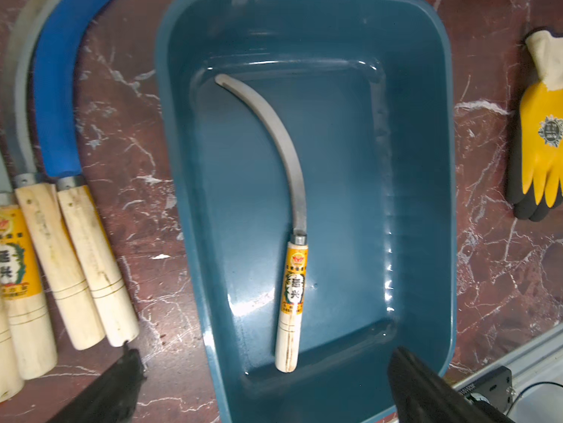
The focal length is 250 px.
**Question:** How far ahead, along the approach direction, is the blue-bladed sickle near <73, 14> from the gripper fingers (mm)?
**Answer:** 177 millimetres

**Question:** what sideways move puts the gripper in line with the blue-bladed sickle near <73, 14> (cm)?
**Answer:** 14.9 centimetres to the left

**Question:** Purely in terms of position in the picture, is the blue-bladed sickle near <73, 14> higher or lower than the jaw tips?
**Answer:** higher

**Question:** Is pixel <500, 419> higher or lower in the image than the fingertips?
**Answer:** lower

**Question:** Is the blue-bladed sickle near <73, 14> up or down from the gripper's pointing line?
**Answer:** up

